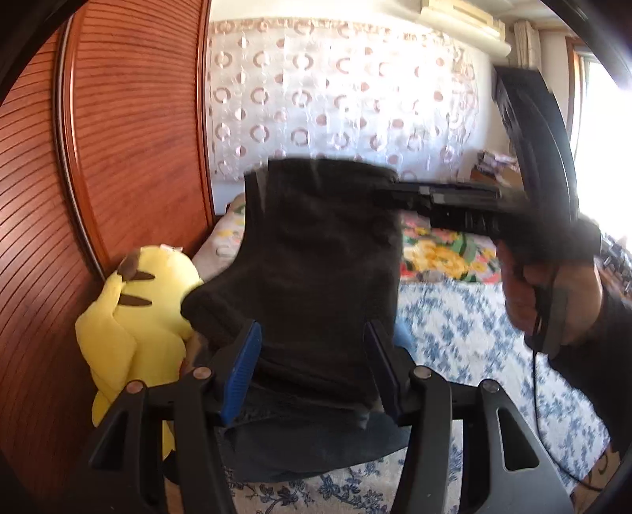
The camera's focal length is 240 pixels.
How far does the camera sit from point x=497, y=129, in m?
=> about 1.522 m
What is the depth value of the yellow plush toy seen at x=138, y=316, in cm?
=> about 38.1 cm
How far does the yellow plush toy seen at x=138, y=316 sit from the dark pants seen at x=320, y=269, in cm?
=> about 42.2 cm
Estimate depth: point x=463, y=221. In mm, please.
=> about 121 mm
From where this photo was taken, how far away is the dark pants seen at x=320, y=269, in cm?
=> about 17.3 cm
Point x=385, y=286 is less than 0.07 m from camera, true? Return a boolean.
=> false
